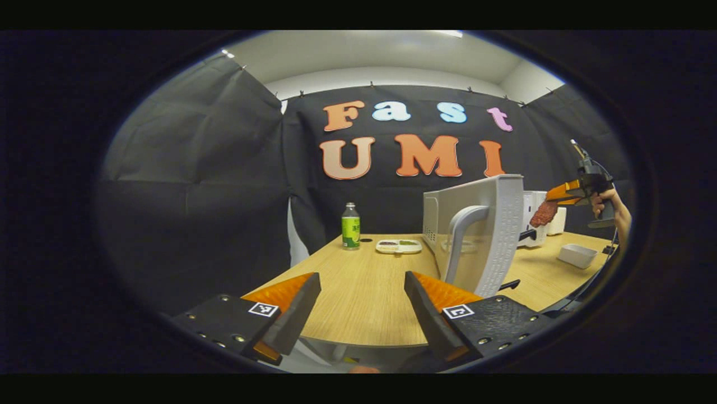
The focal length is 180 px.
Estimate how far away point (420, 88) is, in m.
0.914
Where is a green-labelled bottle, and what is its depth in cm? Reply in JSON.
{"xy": [350, 226], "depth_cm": 62.0}
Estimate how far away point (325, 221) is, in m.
1.090
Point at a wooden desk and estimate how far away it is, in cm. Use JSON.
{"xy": [363, 285], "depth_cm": 34.1}
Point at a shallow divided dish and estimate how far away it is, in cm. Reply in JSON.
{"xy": [398, 246], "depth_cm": 61.7}
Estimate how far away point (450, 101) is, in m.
0.851
